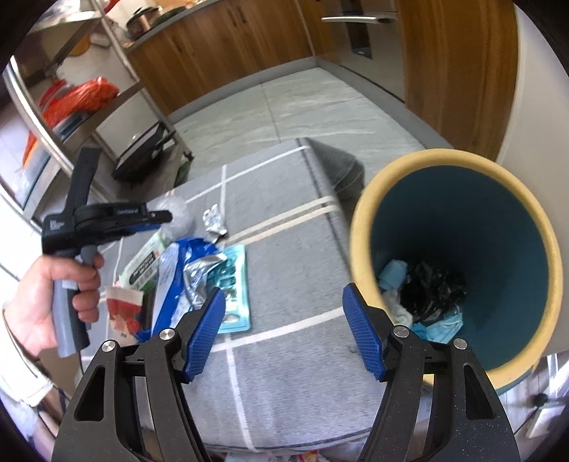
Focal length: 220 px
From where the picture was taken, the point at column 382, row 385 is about 135 mm away.
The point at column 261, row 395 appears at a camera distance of 158 mm.
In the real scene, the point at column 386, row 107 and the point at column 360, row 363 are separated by 869 mm, point to point.
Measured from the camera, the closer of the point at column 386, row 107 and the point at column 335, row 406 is the point at column 335, row 406.
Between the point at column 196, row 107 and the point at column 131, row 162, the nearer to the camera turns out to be the point at column 131, row 162.
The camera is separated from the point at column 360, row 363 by 152 mm.
